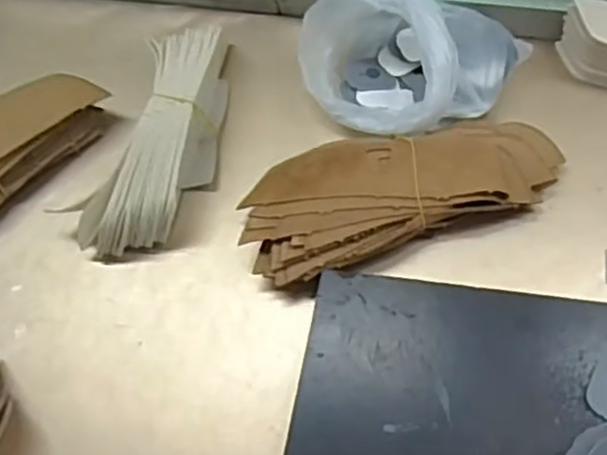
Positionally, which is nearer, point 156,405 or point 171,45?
point 156,405

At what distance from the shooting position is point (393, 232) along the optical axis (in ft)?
1.523

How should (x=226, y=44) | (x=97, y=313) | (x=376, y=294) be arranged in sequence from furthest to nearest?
(x=226, y=44) > (x=97, y=313) > (x=376, y=294)

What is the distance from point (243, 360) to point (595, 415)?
21.8cm

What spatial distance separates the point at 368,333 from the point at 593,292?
0.498 feet

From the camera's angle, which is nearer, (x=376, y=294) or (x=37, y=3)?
(x=376, y=294)

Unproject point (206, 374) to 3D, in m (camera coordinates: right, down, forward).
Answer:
(-0.059, 0.093, 0.470)

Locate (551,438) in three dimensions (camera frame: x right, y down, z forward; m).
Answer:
(0.141, 0.119, 0.394)

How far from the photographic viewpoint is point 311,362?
43.6 centimetres

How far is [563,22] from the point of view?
53.0cm

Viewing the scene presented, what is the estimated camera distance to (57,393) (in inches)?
18.92

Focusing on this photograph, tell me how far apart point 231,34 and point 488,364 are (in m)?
0.347

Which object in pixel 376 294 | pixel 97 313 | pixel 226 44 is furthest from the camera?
pixel 226 44

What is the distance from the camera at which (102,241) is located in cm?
49.8

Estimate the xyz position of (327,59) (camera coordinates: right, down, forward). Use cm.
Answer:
(2.0, -13.0, 54.5)

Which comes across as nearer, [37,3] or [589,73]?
[589,73]

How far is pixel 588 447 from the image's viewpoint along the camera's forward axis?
0.376 m

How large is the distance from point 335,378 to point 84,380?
16.6 centimetres

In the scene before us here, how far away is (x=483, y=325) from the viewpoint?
1.413 feet

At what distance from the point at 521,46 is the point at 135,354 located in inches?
13.77

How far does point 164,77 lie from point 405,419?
29.1 cm

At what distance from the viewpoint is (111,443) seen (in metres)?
0.459

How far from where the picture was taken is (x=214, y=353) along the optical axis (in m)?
0.475
